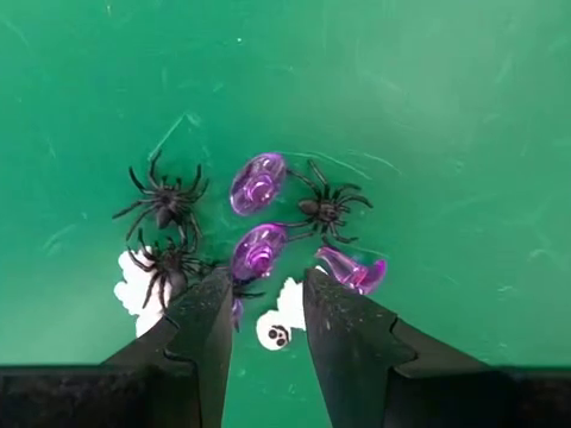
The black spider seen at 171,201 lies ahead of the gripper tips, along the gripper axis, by 3.1 cm.
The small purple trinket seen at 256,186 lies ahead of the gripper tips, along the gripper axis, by 3.3 cm.
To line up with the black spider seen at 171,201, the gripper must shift left.
